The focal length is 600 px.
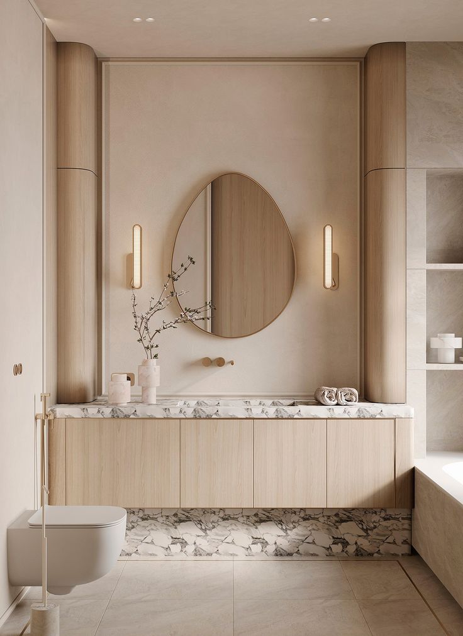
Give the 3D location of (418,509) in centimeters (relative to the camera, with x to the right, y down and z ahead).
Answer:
(93, 96, 298)

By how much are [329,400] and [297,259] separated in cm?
83

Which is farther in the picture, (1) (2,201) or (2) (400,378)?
(2) (400,378)

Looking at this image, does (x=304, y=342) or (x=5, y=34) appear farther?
(x=304, y=342)

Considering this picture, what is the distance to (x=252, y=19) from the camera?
2904mm

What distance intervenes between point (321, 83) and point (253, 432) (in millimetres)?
1964

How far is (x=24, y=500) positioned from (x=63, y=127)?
74.3 inches

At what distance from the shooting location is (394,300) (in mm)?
3166

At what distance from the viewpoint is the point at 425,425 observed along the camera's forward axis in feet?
10.5

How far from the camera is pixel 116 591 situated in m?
2.69

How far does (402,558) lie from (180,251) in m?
2.00

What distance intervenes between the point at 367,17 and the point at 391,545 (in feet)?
8.70

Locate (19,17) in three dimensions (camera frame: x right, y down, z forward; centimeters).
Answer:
(-91, -130, 258)

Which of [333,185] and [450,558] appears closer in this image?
[450,558]

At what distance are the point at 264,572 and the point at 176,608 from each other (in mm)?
535

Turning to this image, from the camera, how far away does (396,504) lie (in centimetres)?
302

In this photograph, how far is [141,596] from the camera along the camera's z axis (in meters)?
2.65

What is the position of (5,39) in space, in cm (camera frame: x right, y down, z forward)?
(-91, -112, 241)

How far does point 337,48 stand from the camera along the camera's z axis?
10.6 feet

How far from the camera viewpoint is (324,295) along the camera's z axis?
3377 mm

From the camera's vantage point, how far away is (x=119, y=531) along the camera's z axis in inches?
96.0
